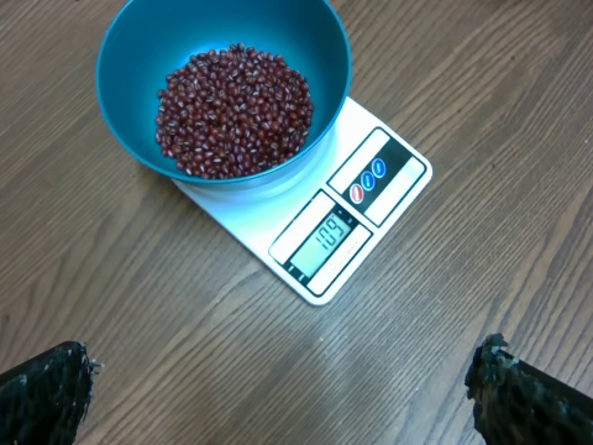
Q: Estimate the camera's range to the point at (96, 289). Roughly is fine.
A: 32 centimeters
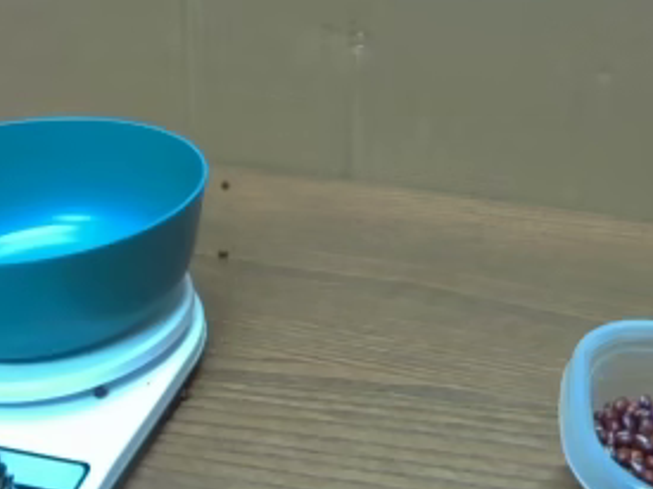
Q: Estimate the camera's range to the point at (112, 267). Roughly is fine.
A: 33 centimeters
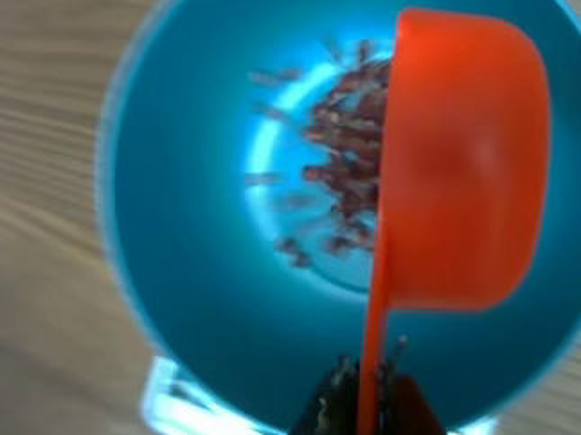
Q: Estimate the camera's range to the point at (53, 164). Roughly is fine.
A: 33 centimeters
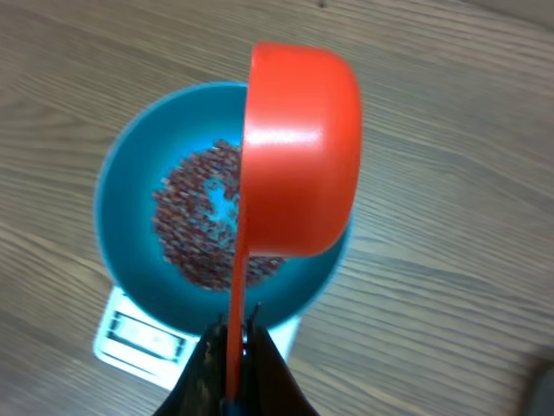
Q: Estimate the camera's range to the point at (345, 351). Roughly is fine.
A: 32 centimeters
